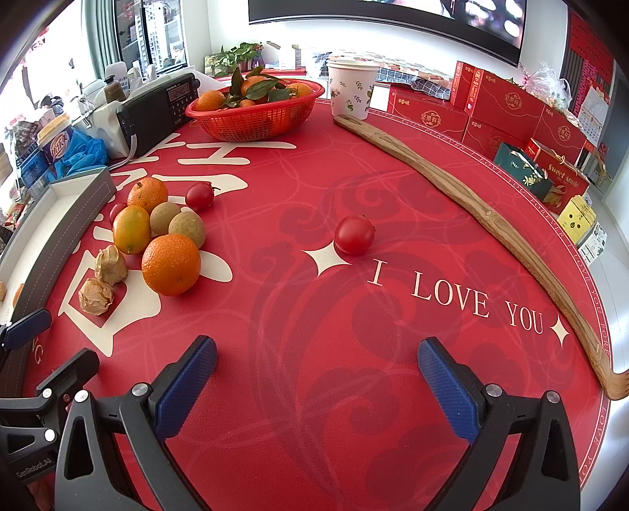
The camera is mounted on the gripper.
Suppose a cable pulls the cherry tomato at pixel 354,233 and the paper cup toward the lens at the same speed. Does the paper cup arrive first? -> no
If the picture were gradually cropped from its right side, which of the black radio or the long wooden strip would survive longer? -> the black radio
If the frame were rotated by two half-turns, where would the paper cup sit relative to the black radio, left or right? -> right
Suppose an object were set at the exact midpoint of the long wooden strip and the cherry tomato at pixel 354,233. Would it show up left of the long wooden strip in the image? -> yes
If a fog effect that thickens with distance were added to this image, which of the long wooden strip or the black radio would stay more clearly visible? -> the long wooden strip
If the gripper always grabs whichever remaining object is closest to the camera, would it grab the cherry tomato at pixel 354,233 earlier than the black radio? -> yes
